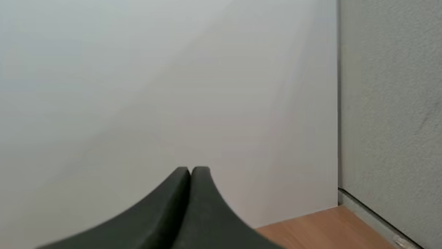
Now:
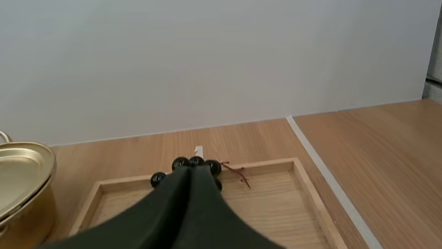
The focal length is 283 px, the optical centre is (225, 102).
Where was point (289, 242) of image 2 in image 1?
out of view
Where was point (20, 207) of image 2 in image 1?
out of view
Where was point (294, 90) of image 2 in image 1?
[236, 210]
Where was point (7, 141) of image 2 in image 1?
out of view
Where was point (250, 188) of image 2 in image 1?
out of view
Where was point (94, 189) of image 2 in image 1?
out of view
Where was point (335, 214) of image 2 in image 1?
out of view
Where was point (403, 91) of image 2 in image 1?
[323, 201]
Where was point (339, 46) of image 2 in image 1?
[269, 172]
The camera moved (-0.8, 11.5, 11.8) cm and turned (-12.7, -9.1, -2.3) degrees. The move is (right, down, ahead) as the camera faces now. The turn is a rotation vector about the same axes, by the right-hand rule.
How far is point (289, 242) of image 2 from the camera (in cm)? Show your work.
Match in image 1: out of view, so can't triangulate
Depth ≈ 26.9 cm
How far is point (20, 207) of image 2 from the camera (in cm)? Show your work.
Match in image 1: out of view, so can't triangulate
Depth ≈ 26.0 cm
